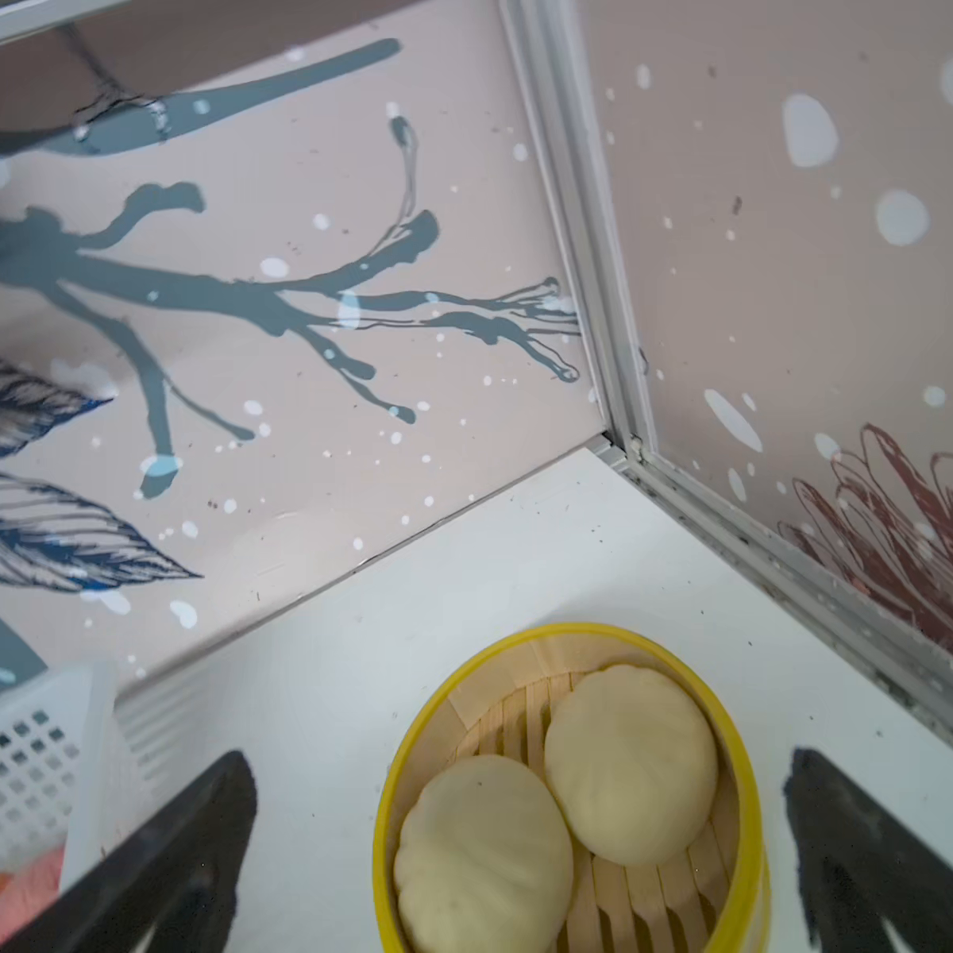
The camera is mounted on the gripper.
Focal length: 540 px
Because of the white basket at (28, 779), which side of the frame is the safe lane, right or left? -> right
Suppose the lens faces south horizontally: is the white basket at (28, 779) more to the east or west of the image centre? -> east
